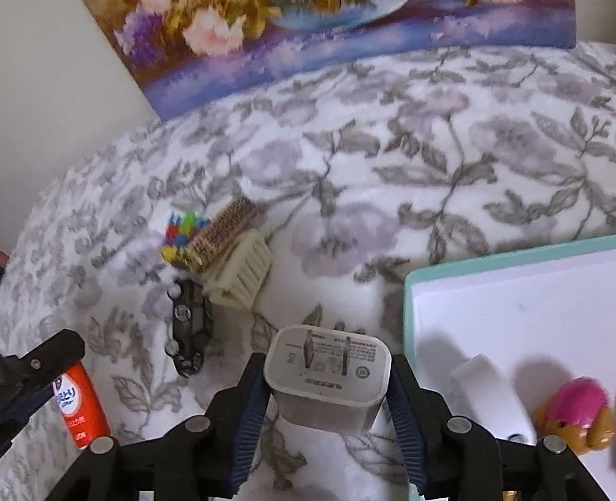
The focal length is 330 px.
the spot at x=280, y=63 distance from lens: 36.4cm
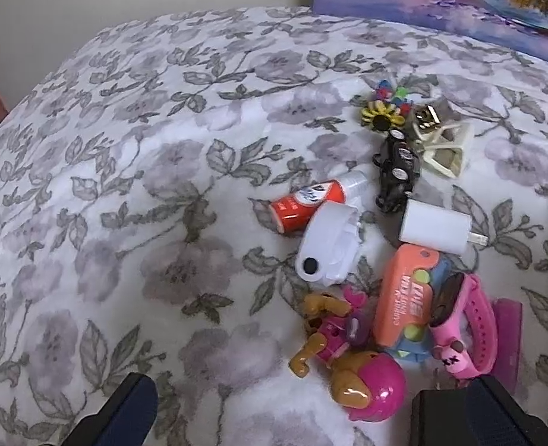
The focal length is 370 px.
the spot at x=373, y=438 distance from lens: 17.1cm
